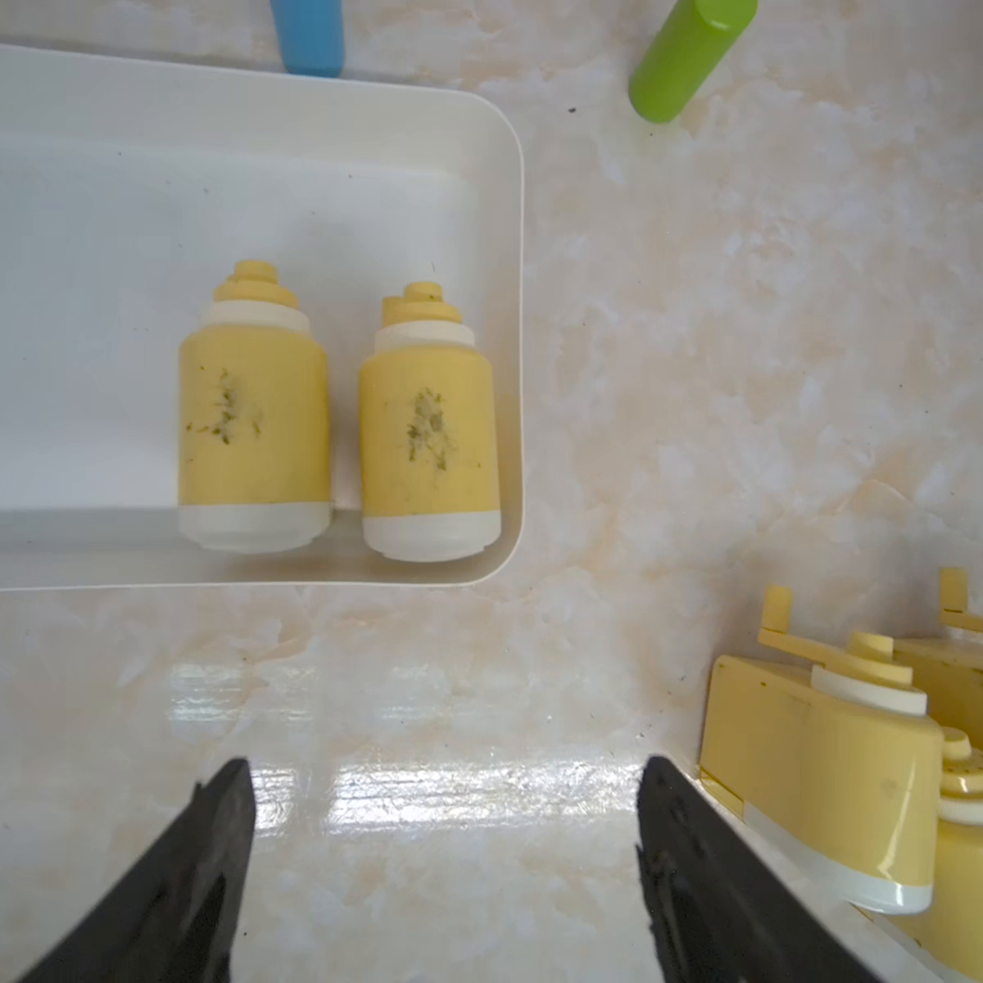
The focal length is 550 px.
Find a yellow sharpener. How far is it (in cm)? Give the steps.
Pixel: (822, 742)
Edges: (787, 855), (890, 639)
Size in the image = √((890 - 787)² + (855 - 639)²) = 239 px
Real size ≈ 8.4 cm
Depth = focal length · real size / size in the image = 550 · 8.4 / 239 = 19.3 cm
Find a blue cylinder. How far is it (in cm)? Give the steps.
Pixel: (308, 46)
Edges: (278, 38), (343, 38)
Size in the image = 343 - 278 = 65 px
Real size ≈ 2.8 cm
Depth = focal length · real size / size in the image = 550 · 2.8 / 65 = 23.7 cm
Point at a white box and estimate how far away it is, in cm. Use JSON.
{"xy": [13, 206], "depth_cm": 23.5}
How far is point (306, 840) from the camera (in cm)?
24.2
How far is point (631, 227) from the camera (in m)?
0.274
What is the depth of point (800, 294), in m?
0.284
